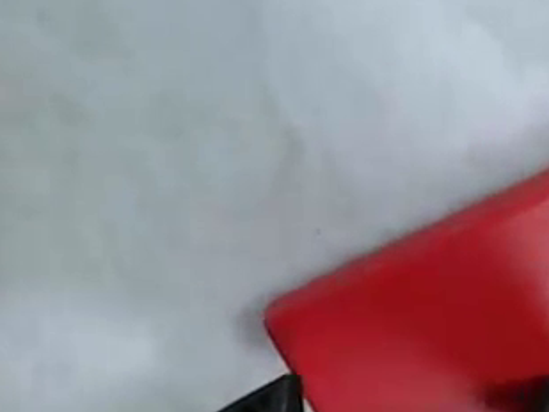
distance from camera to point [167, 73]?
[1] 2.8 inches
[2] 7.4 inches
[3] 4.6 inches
[3] 4.6 inches
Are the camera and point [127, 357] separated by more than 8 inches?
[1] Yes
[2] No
[2] No
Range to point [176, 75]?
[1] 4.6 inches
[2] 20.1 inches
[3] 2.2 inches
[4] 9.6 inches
[1] 4.6 inches
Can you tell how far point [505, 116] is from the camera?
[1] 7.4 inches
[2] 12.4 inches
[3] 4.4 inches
[3] 4.4 inches
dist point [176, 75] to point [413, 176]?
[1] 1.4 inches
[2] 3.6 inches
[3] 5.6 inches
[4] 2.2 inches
[1] 1.4 inches
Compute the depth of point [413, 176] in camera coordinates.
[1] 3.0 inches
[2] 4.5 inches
[2] 4.5 inches
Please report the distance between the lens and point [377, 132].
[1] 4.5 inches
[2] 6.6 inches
[1] 4.5 inches
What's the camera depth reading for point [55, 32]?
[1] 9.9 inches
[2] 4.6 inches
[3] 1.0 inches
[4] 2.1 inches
[2] 4.6 inches
